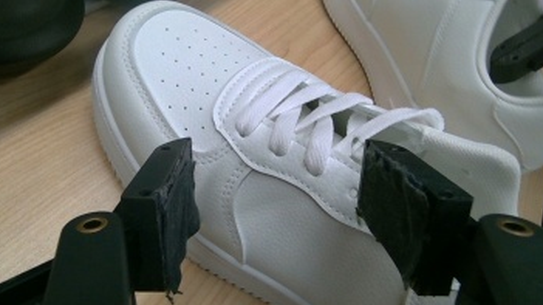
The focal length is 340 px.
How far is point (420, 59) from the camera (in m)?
0.239
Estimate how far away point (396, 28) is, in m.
0.251
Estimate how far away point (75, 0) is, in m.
0.179
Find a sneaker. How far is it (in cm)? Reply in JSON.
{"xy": [191, 82], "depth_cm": 15.0}
